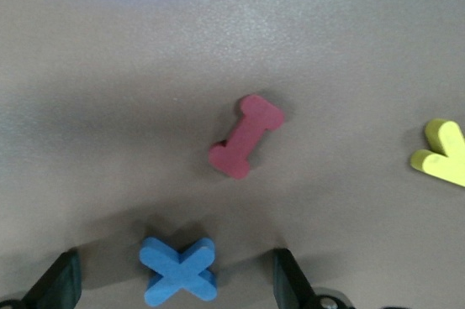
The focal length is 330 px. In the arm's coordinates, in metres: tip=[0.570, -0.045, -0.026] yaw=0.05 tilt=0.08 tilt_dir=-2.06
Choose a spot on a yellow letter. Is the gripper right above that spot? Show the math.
Yellow letter: pixel (441, 154)
Going straight down, the gripper lands at: (176, 255)
Error right in the image ≈ 0.108 m
Error up in the image ≈ 0.058 m
Image right, in the arm's axes = (cos(yaw), sin(yaw)) = (cos(0.05), sin(0.05)) = (0.999, 0.050)
Image up, in the arm's axes = (-sin(yaw), cos(yaw)) = (-0.050, 0.999)
Move = error right × image right + error up × image up = 0.108 × (0.999, 0.050) + 0.058 × (-0.050, 0.999) = (0.105, 0.063) m
Goal = tip + move = (0.570, -0.045) + (0.105, 0.063) = (0.675, 0.018) m
Length of the move = √(0.105² + 0.063²) = 0.122 m
Lined up (within 0.02 m)? 0.122 ≥ 0.02, so no
